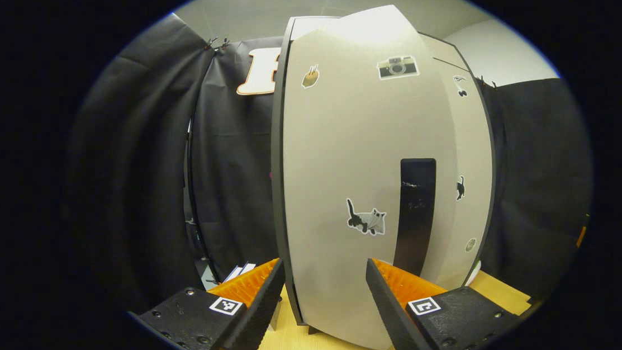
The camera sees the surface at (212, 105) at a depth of sixty-two centimetres.
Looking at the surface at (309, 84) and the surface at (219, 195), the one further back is the surface at (219, 195).
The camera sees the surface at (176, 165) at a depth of fifty-four centimetres.
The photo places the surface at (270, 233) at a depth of sixty-eight centimetres.
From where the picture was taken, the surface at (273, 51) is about sixty-one centimetres away.
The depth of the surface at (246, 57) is sixty-one centimetres.
